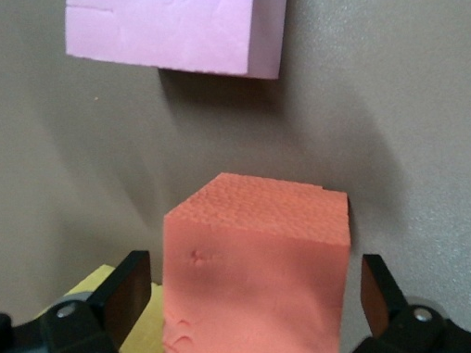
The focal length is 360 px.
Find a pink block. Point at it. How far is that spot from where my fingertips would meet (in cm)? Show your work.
Where the fingertips would meet: pixel (256, 272), depth ≈ 16.4 cm
Pink block: pixel (256, 248), depth ≈ 11.1 cm
Forward = object depth - fingertip depth = 11.1 - 16.4 = -5.3 cm
Right of the fingertips ≈ 0.3 cm
Down from the fingertips ≈ -2.8 cm
Straight-line distance = √(forward² + right² + down²) = √((-5.3)² + 0.3² + (-2.8)²) = 6.0 cm
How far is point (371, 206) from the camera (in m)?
0.163
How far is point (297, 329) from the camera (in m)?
0.111
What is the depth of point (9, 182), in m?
0.194
